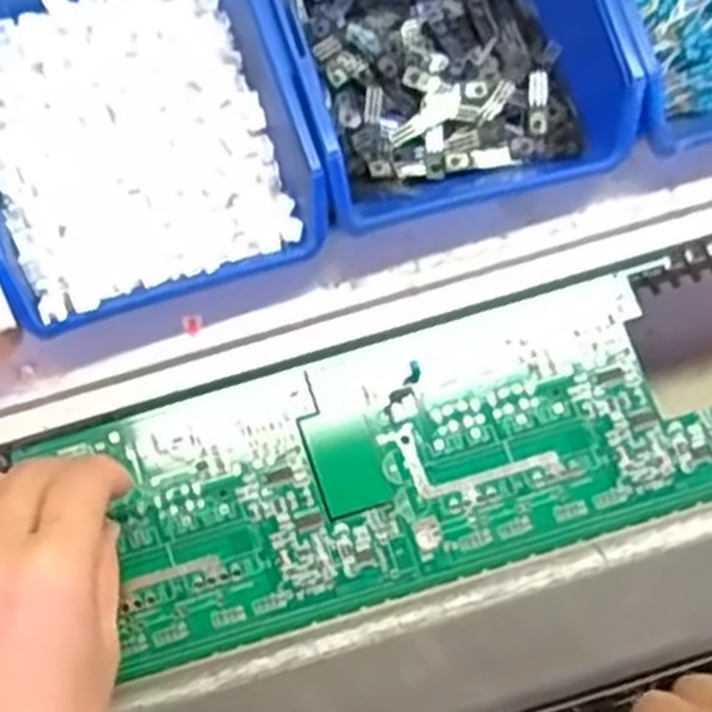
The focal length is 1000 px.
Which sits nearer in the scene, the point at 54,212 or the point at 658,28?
the point at 54,212

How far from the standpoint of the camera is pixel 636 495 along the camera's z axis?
0.39m

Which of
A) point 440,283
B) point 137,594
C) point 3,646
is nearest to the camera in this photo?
point 3,646

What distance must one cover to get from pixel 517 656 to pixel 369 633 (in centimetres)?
5.2

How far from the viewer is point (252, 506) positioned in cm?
37.2

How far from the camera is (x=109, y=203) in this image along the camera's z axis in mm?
367

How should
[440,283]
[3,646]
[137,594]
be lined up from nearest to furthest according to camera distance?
[3,646] → [137,594] → [440,283]

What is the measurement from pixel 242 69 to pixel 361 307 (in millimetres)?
99

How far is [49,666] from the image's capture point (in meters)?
0.27

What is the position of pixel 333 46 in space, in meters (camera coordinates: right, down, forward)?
(-0.010, -0.119, 0.408)

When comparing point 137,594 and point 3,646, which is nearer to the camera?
point 3,646

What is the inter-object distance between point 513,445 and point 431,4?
178 millimetres

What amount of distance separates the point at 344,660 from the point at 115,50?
9.43 inches

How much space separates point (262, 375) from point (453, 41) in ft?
0.49

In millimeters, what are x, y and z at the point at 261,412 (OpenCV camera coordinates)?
(-37, 22, 384)

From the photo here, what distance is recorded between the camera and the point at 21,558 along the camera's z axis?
0.904 ft

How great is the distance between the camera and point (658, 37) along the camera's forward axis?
1.397ft

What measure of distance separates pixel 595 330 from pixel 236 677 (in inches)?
7.60

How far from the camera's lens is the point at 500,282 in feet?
1.33

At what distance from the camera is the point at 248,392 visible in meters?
0.39

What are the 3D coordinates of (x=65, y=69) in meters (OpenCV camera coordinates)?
(-0.108, -0.106, 0.374)

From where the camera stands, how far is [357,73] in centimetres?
40.7

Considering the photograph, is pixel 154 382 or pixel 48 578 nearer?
pixel 48 578
